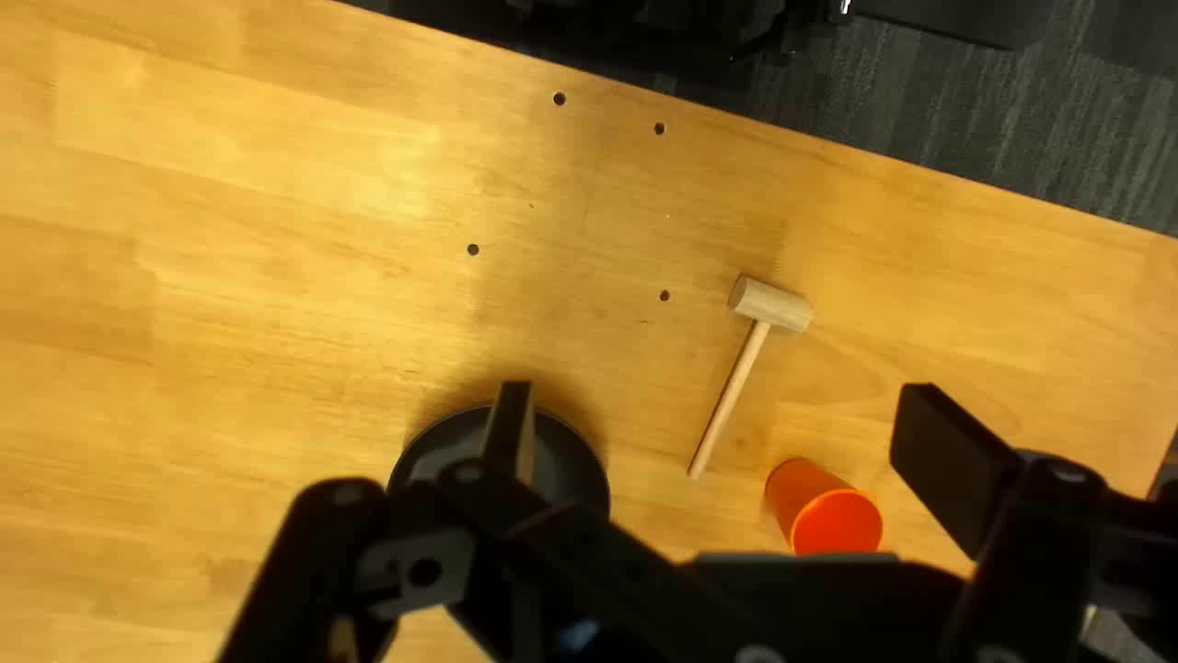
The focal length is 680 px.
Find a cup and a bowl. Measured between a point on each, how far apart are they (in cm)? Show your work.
Cup: at (802, 498), depth ≈ 55.1 cm
Bowl: at (572, 461), depth ≈ 56.8 cm
Gap in the image plane ≈ 18.9 cm
Depth gap = 56.8 − 55.1 = 1.7 cm
Straight-line distance = √(gap in the image plane² + depth gap²) = √(18.9² + 1.7²) = 19.0 cm
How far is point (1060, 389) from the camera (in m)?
0.608
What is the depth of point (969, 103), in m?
1.489
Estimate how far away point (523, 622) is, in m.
0.097
